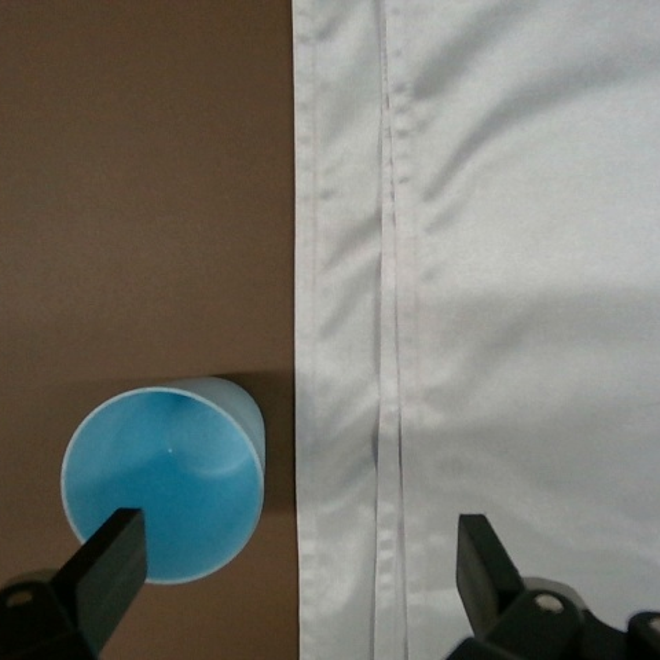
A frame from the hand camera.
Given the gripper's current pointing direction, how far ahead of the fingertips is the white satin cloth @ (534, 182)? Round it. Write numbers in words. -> Five inches.
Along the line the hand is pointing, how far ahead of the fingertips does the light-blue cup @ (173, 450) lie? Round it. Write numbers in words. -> Five inches.
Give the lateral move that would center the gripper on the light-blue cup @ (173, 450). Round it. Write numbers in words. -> Three inches left.
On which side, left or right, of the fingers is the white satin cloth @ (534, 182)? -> Right.
